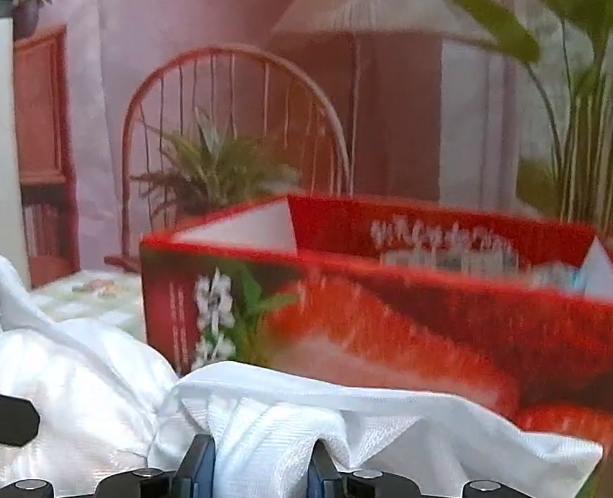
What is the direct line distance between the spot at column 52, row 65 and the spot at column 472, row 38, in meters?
About 0.758 meters.

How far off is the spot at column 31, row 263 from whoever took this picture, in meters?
About 1.074 meters.

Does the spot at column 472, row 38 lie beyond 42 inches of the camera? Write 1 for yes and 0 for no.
0

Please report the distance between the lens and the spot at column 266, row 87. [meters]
About 0.717 meters.

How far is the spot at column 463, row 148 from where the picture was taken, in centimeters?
About 61.0 centimeters.

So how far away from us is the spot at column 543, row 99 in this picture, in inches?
About 21.7 inches.

